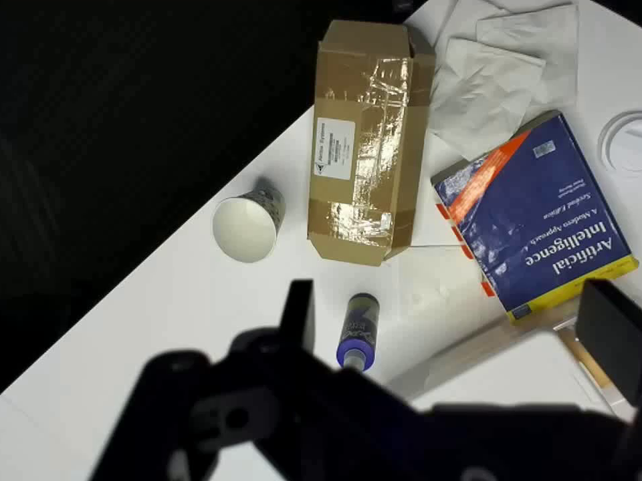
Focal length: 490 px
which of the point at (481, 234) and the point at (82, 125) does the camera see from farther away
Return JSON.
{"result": "point at (82, 125)"}
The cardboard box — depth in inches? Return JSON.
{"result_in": 24.9}
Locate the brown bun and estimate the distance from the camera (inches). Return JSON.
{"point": null, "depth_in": null}
